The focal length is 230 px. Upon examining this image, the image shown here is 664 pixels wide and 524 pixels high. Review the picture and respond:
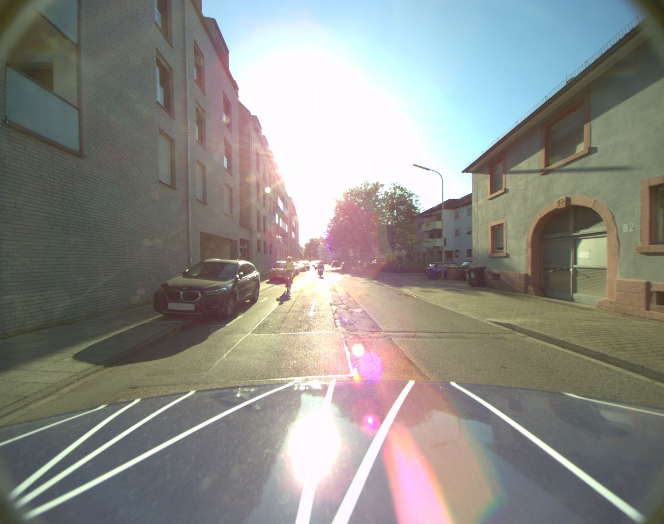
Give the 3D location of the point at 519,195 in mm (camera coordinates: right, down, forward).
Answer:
(7783, -2884, 9740)

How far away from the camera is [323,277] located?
2393 centimetres

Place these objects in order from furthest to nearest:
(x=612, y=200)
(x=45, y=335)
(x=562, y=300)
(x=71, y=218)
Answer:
(x=562, y=300), (x=612, y=200), (x=71, y=218), (x=45, y=335)

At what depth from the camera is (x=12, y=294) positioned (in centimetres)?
452

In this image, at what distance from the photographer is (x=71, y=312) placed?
557cm

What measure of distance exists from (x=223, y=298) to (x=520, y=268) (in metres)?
11.4

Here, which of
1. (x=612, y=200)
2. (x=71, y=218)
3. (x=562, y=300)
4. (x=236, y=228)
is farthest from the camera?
(x=236, y=228)

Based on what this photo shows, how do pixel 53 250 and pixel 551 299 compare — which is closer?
pixel 53 250

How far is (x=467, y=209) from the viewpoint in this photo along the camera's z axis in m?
34.3

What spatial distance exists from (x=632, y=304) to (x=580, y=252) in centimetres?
225

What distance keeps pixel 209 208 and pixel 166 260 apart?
15.2 feet

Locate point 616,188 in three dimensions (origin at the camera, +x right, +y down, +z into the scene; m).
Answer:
(7.42, -1.99, 6.11)

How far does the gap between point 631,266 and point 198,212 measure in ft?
50.6

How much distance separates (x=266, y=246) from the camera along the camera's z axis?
26.3 metres

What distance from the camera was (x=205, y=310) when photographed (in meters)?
5.73

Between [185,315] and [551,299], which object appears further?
[551,299]

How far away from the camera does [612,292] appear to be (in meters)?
6.23

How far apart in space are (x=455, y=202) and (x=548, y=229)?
33857 millimetres

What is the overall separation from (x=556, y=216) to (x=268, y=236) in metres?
24.3

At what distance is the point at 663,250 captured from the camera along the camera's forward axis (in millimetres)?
5336

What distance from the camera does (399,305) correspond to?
872 cm

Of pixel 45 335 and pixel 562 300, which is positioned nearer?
pixel 45 335

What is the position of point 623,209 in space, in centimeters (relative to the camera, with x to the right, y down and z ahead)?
(742, -142, 596)
